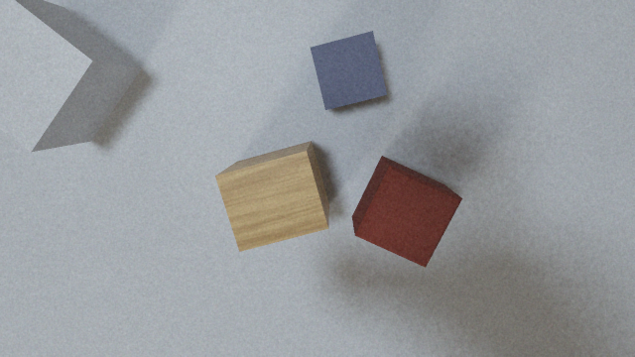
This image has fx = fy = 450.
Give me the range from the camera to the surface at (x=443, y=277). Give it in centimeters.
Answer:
22.2 centimetres.
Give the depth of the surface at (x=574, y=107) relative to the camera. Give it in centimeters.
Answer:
20.5 centimetres.
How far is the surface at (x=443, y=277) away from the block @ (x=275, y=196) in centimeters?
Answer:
10.0 centimetres.
